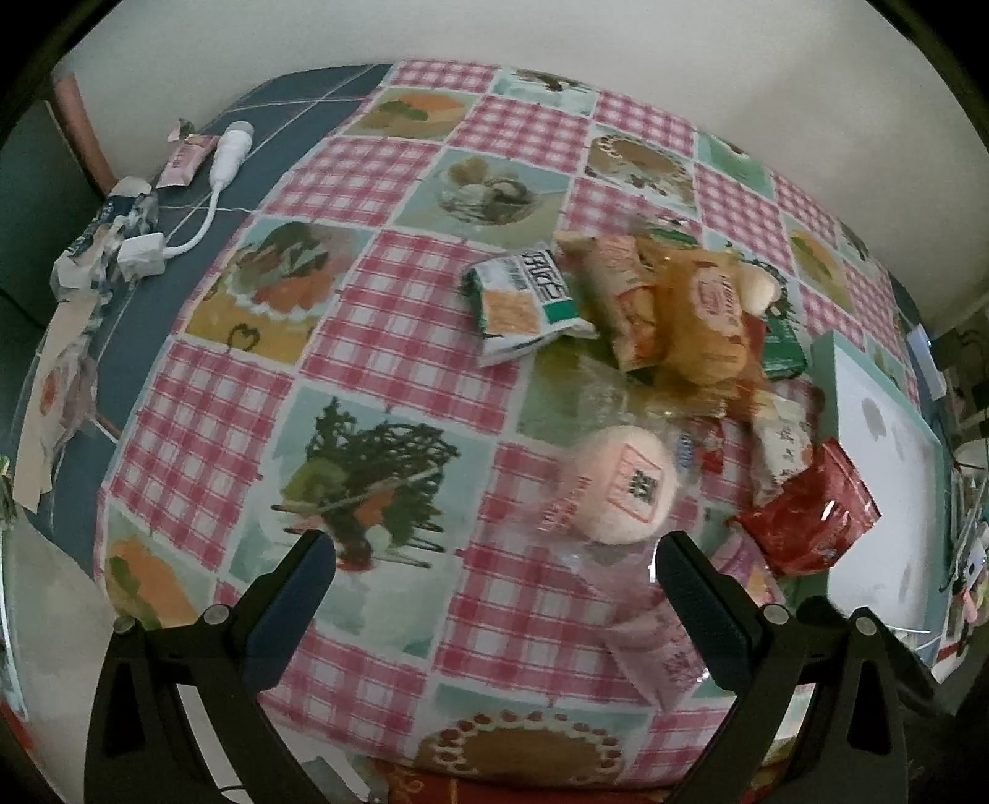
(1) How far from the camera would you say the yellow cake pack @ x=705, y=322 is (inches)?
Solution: The camera sees the yellow cake pack @ x=705, y=322 at a depth of 6.2in.
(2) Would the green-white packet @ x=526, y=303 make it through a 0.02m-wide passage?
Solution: No.
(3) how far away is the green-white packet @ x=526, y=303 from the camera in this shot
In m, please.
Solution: The green-white packet @ x=526, y=303 lies at roughly 0.195m from the camera.
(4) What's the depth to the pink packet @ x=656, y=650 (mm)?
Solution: The pink packet @ x=656, y=650 lies at roughly 139mm from the camera.
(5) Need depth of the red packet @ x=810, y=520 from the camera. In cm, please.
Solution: Along the camera's viewing axis, the red packet @ x=810, y=520 is 14.3cm out.
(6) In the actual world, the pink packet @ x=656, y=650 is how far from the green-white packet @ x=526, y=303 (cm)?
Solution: The vector from the pink packet @ x=656, y=650 to the green-white packet @ x=526, y=303 has a length of 18.4cm.
